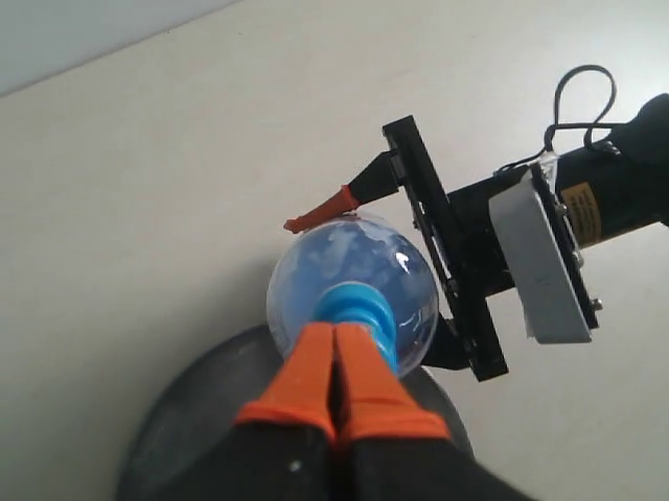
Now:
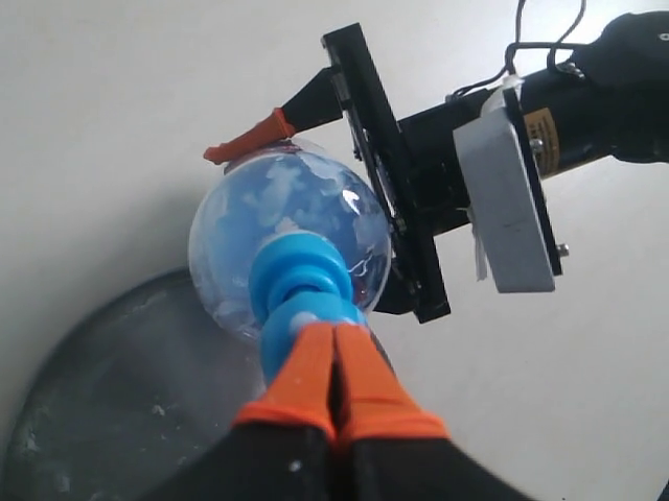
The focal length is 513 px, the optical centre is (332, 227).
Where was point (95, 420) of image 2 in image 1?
[193, 458]
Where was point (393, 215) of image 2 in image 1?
[448, 277]
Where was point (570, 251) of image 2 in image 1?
[638, 312]
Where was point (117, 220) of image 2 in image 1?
[214, 282]
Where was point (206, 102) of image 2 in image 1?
[288, 181]
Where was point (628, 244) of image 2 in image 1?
out of view
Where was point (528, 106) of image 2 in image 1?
[567, 181]
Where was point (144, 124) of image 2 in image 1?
[237, 201]
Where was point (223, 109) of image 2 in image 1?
[301, 186]
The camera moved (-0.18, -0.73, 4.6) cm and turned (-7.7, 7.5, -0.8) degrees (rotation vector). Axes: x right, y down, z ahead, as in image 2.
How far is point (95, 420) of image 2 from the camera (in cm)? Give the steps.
In image 1: (193, 458)
Lens distortion: small
Corrected for the turn = (193, 458) rotated by (7.7, -7.5, 0.8) degrees = (124, 385)
Parallax in y = 385 - 420 = -35 px
Pixels from centre = 385 - 227 = 158 px
Depth = (focal length * move down - pixels from centre * move ahead) / parallax = (513 * (-0.73) - 158 * 4.6) / (-35) = (-374.49 - 726.8) / (-35) = -1101.29 / (-35) = 31.5 cm
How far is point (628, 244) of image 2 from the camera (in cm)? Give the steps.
In image 1: out of view, so can't triangulate
Estimated depth: about 53.1 cm
